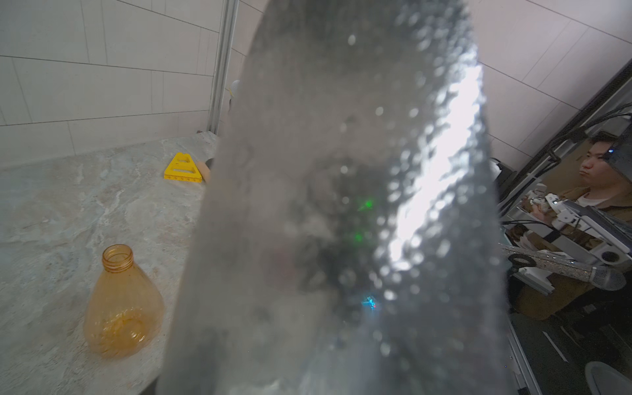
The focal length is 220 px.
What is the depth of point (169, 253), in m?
0.446
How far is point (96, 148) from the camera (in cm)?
60.8
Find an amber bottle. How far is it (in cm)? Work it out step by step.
Position in the image: (122, 300)
Edge pixels: (111, 359), (138, 266)
Apparent size = √((138 - 111)² + (359 - 266)²) = 97 px
Actual size ≈ 13.5 cm
Distance = focal length × actual size / apparent size = 220 × 13.5 / 97 = 30.6 cm
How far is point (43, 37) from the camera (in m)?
0.439
